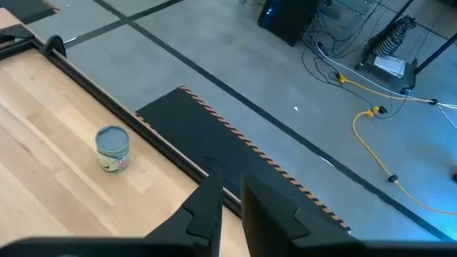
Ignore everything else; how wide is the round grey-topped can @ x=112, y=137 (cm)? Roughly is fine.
Best guess: 6 cm.
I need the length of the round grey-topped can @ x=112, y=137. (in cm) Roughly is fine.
My estimate is 10 cm.
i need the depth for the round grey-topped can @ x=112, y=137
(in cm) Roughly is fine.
It's roughly 51 cm from the lens.
